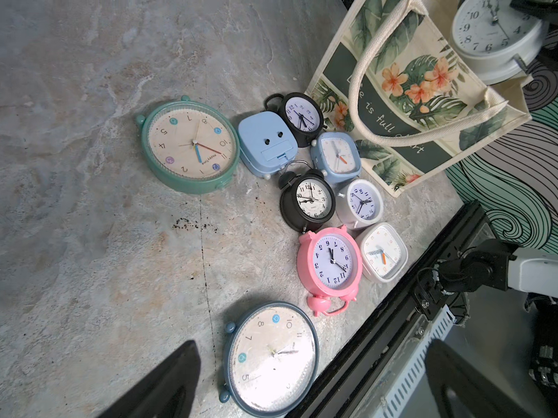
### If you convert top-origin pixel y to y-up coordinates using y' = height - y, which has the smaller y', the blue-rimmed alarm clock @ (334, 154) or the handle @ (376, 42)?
The blue-rimmed alarm clock.

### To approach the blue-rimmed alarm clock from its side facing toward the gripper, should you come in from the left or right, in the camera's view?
Left.

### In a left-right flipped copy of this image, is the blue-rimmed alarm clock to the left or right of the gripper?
Left.

